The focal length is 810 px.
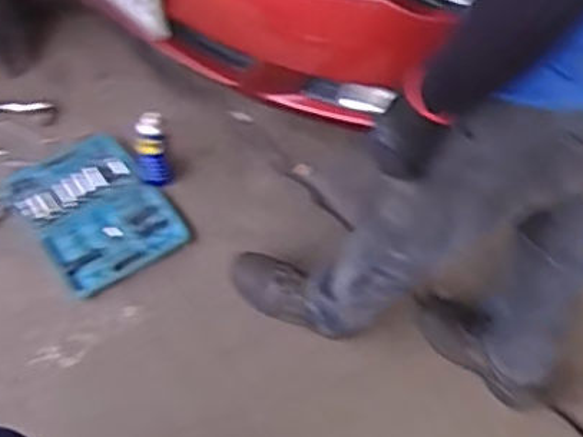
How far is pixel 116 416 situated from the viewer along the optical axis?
1577mm

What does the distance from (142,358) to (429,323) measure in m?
0.583

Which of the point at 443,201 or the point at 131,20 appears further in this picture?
the point at 131,20

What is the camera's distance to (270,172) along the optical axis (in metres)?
1.956

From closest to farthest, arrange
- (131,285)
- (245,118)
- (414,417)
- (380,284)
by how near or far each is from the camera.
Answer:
(380,284) < (414,417) < (131,285) < (245,118)

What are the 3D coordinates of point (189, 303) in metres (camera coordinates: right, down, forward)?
(-0.211, 0.176, 1.679)

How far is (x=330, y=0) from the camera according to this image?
5.323 feet

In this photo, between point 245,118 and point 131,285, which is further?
point 245,118

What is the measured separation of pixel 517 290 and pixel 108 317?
2.763 feet

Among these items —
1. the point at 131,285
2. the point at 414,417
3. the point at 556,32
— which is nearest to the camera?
the point at 556,32

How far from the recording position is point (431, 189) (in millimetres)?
1025

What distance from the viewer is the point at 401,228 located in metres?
1.151

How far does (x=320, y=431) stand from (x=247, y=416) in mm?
145

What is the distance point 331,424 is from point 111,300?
540 millimetres

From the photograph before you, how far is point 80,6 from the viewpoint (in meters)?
2.049

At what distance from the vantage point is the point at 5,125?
2.078 metres

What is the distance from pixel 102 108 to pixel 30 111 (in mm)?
194

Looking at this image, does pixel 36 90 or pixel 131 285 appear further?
pixel 36 90

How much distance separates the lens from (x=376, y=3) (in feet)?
5.218

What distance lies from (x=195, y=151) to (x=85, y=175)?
0.884ft

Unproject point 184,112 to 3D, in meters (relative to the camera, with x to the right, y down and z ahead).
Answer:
(-0.271, -0.268, 2.040)

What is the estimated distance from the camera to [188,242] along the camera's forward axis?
1796 millimetres

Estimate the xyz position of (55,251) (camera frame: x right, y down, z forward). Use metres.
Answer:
(-0.529, 0.074, 1.811)
